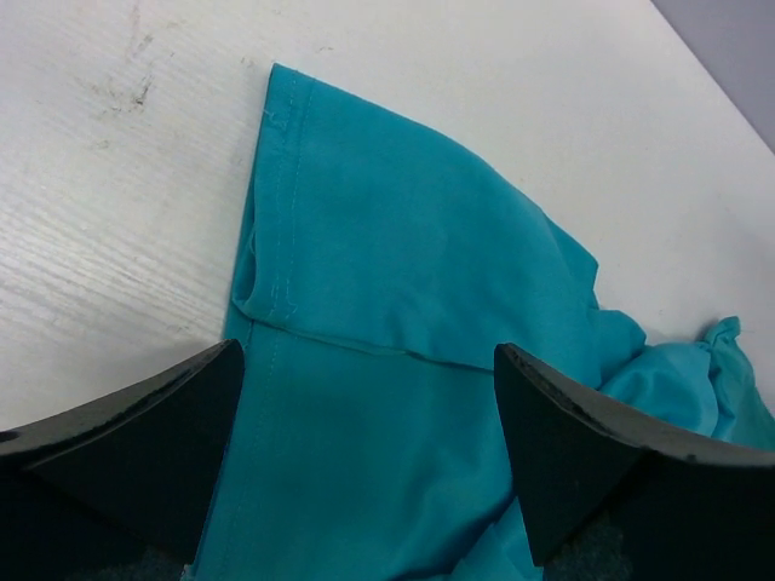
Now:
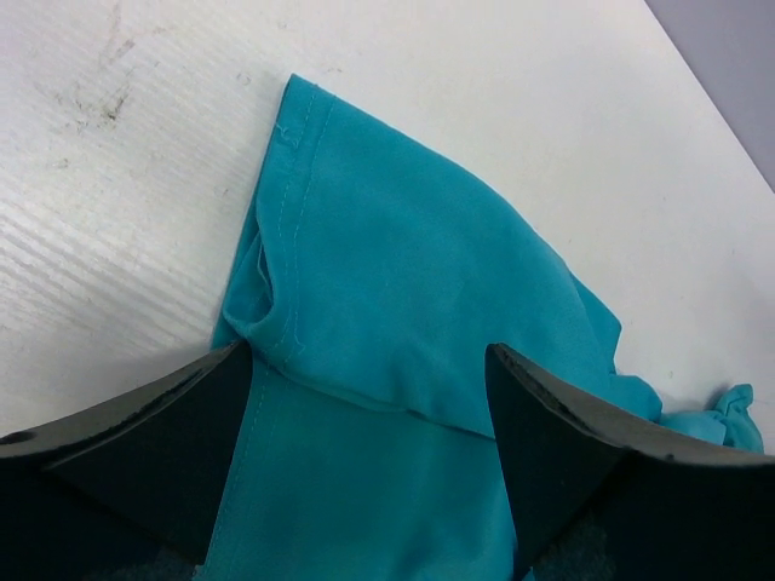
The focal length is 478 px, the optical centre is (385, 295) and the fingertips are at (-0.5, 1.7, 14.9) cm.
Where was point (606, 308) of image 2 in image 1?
[582, 248]
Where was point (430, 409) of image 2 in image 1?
[428, 350]
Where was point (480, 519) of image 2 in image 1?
[478, 439]
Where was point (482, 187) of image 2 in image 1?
[464, 146]
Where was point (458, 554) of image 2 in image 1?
[461, 472]
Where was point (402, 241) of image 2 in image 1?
[389, 204]
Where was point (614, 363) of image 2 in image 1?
[595, 299]
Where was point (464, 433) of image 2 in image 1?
[459, 368]
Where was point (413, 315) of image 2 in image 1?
[404, 269]
